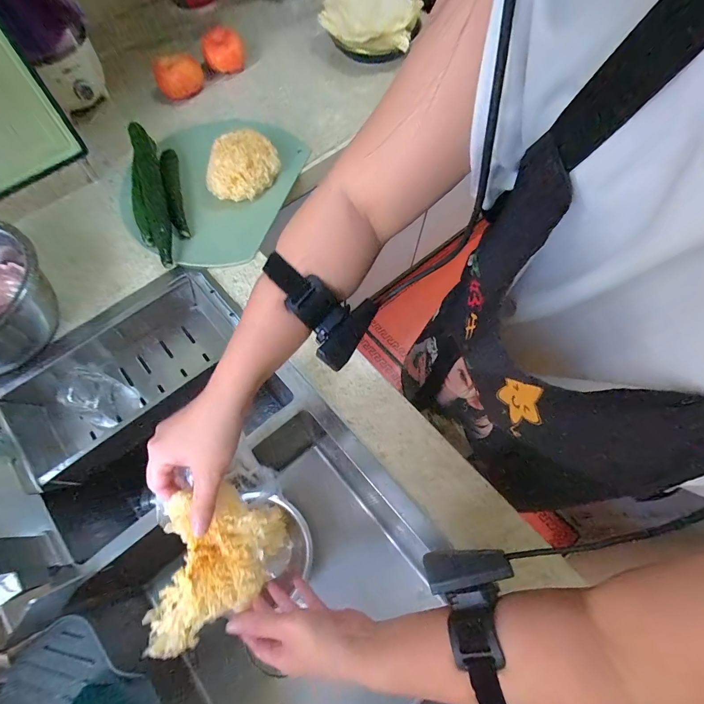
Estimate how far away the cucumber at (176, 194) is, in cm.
59.5
